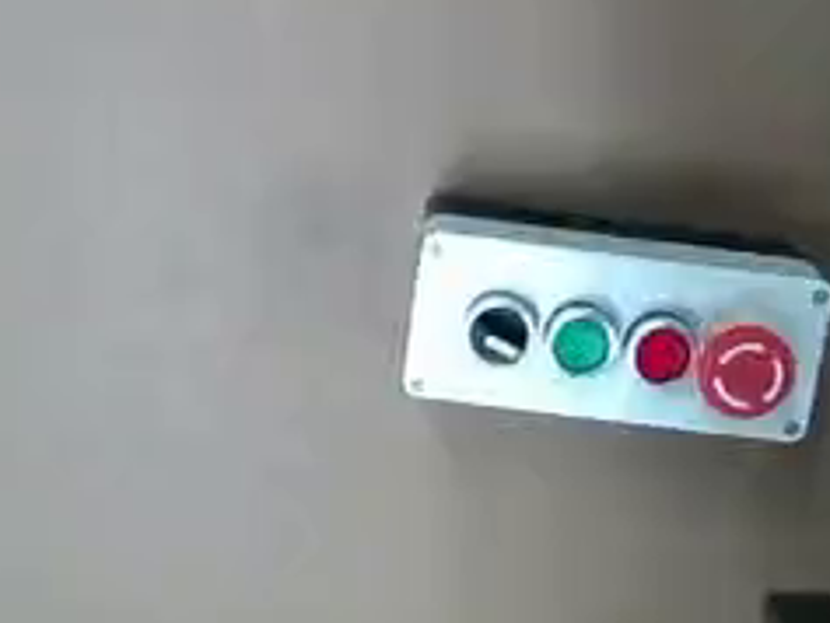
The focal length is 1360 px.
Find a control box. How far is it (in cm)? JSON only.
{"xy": [562, 320], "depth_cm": 55.0}
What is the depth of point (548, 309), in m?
0.56
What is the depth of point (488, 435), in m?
0.64
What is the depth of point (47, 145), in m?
0.61
